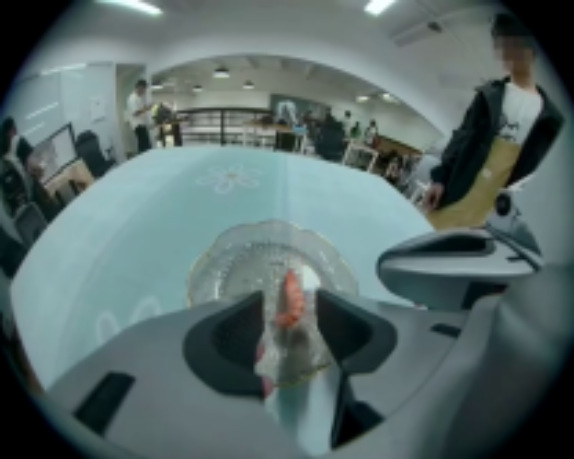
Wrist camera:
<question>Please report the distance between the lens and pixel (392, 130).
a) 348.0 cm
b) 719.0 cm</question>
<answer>a</answer>
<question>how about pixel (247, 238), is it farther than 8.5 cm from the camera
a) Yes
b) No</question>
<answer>a</answer>
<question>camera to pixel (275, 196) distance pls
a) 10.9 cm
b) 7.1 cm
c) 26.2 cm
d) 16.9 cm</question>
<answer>c</answer>
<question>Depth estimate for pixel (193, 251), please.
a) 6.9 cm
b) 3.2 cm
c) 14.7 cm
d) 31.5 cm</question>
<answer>c</answer>
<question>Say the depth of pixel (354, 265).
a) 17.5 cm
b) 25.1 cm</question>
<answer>a</answer>
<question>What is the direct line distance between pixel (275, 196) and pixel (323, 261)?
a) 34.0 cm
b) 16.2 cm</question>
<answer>b</answer>
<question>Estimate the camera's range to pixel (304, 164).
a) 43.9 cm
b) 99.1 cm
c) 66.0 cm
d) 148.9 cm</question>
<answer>a</answer>
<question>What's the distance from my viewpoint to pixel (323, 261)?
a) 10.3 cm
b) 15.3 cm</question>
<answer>b</answer>
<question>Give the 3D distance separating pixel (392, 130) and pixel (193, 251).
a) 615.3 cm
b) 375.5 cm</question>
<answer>a</answer>
